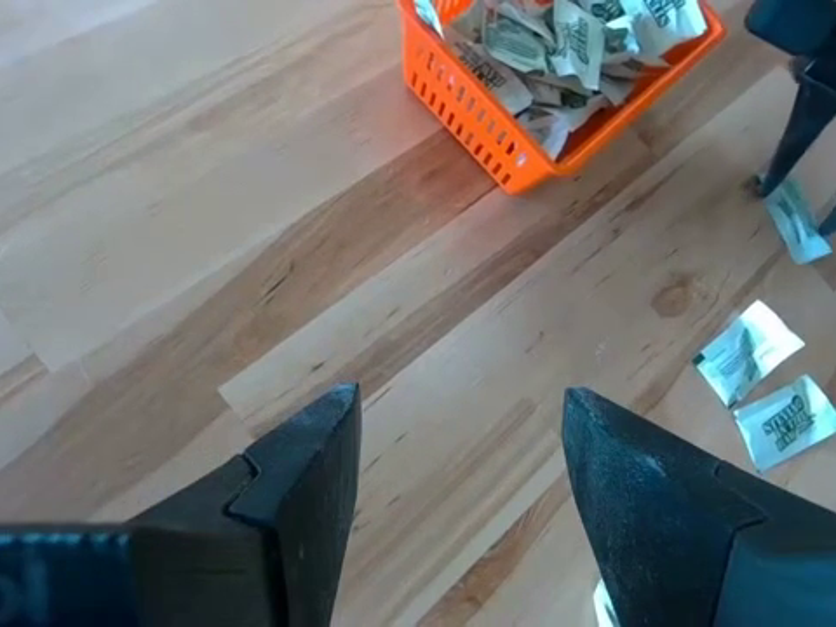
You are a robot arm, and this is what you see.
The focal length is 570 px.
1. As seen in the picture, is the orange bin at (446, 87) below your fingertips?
No.
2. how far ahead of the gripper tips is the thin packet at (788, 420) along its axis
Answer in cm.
Something like 18.0 centimetres.
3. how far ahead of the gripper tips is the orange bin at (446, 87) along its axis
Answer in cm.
Something like 20.1 centimetres.
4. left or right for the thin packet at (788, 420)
The thin packet at (788, 420)? right.
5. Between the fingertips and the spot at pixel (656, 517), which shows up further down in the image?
The spot at pixel (656, 517) is further down in the image.
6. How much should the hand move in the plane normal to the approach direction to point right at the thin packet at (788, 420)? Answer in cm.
Shift 19.6 centimetres right and 10.5 centimetres down.
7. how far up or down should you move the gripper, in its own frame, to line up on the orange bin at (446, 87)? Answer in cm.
Move the gripper 6.8 centimetres up.
